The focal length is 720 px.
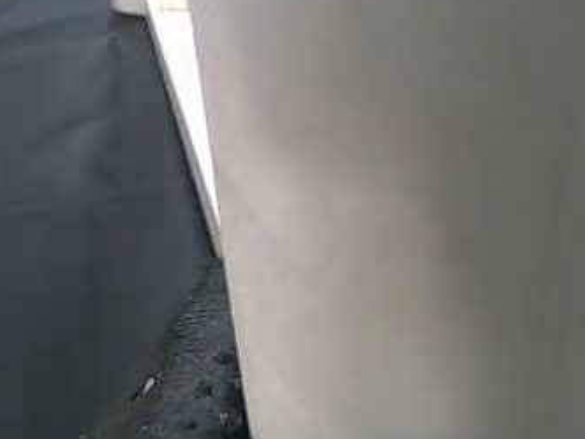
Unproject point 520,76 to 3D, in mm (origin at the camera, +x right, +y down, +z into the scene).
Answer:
(15, -9, 46)

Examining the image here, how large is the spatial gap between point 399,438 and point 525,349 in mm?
12

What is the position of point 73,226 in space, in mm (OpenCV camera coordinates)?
(-90, 3, 309)

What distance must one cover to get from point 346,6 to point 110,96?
39.3cm

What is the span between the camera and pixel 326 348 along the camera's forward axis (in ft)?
0.178

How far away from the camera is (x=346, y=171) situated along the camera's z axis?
0.052m

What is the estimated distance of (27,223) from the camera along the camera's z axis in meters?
0.316

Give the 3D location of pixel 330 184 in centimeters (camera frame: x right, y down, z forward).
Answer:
(0.3, -0.3, 5.3)

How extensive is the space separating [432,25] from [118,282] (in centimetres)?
24.3

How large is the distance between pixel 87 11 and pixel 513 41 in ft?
1.823

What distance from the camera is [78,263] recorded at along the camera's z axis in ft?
0.941

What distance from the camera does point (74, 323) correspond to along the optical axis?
0.258 m

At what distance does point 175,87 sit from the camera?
40.5 cm

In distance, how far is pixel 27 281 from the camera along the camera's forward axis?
28.2cm

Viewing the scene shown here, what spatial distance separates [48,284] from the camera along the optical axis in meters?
0.278

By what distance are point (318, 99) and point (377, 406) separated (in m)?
0.023

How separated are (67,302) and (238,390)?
218 millimetres

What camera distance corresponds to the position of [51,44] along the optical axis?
50.1 cm
